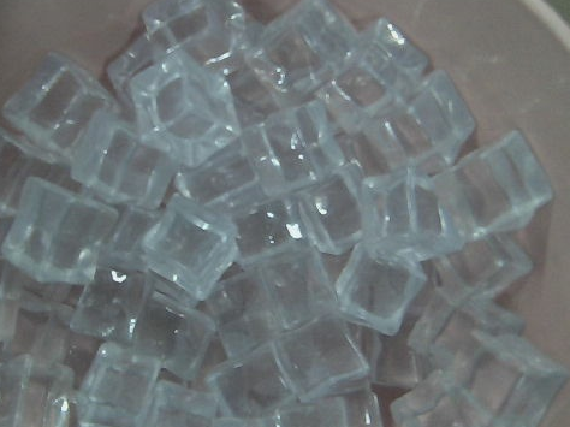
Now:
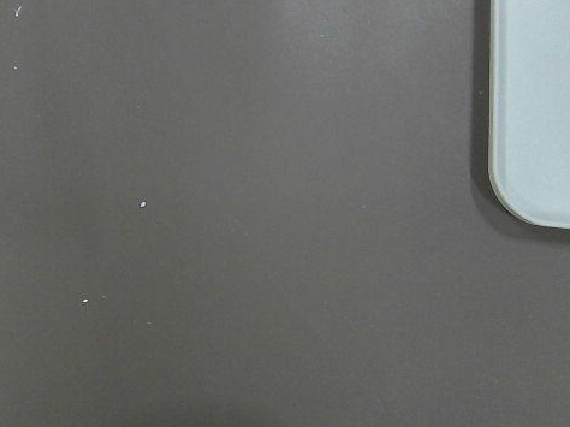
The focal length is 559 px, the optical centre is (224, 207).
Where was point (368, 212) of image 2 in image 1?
out of view
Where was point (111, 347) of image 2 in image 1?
out of view
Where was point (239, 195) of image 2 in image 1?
out of view
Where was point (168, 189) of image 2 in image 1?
out of view
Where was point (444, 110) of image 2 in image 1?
out of view
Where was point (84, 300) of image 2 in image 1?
out of view
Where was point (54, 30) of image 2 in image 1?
out of view
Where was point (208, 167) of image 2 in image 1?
out of view
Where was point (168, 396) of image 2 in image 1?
out of view
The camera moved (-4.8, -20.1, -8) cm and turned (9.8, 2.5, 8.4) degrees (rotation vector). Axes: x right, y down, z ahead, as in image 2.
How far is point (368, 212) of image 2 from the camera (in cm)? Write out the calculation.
Match in image 1: out of view, so can't triangulate
Depth ~ 33.9 cm
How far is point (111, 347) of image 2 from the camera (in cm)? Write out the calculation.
Match in image 1: out of view, so can't triangulate
Depth ~ 31.4 cm
